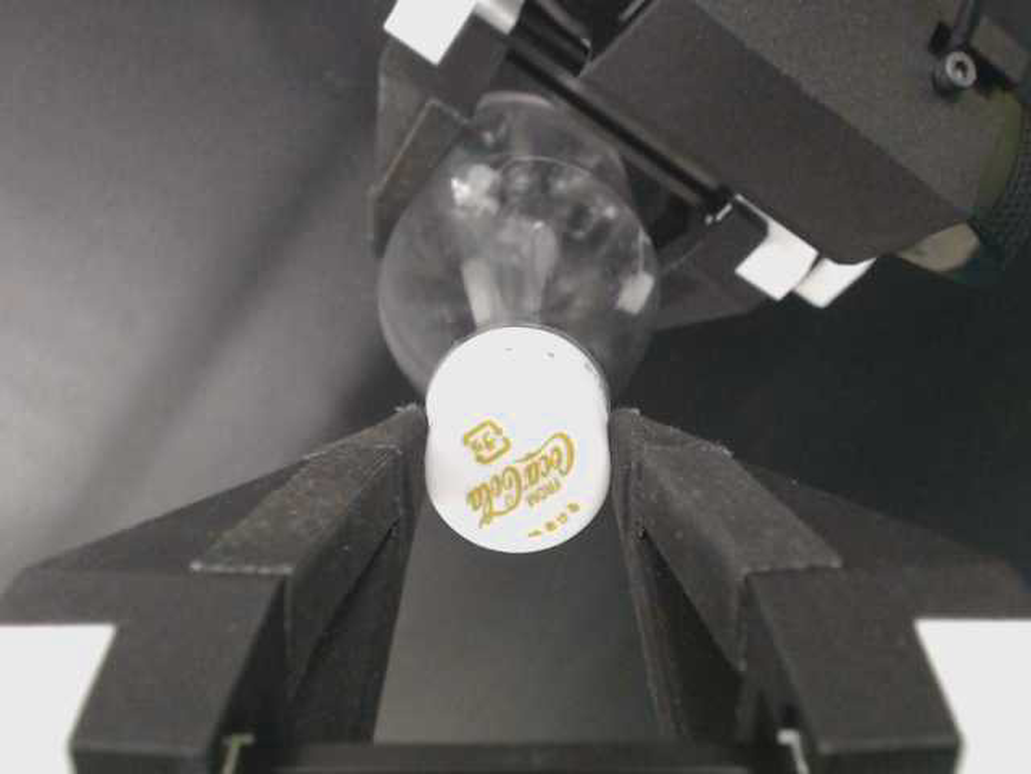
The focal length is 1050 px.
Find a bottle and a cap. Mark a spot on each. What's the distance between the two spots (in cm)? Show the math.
Bottle: at (521, 270), depth ≈ 22.7 cm
Cap: at (517, 399), depth ≈ 16.9 cm
Gap in the image plane ≈ 2.8 cm
Depth gap = 22.7 − 16.9 = 5.8 cm
Distance = √(gap in the image plane² + depth gap²) = √(2.8² + 5.8²) = 6.4 cm
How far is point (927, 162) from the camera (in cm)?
16.5
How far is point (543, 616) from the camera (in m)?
0.403
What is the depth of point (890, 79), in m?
0.162
